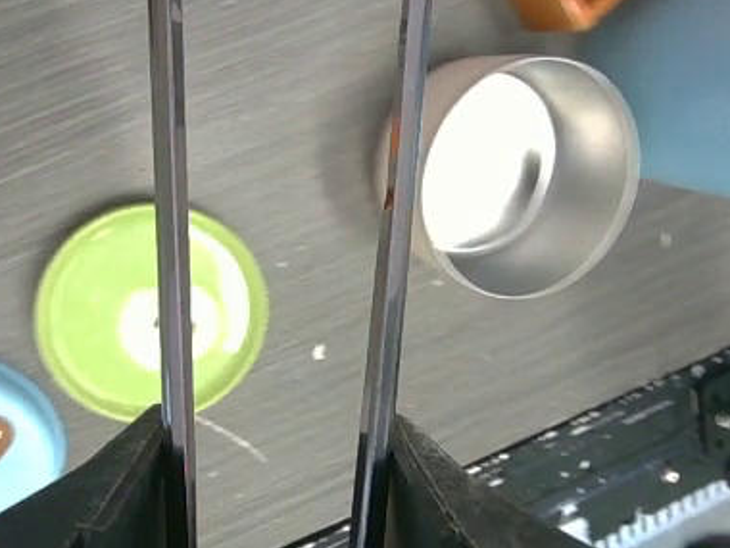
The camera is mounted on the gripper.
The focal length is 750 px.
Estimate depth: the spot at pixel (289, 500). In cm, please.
about 44.4 cm
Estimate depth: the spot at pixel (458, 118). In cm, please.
about 41.2 cm
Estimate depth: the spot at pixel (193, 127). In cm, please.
about 36.6 cm
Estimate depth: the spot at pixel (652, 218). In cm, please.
about 48.9 cm
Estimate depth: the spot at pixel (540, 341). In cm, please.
about 48.3 cm
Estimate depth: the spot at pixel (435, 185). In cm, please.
about 41.8 cm
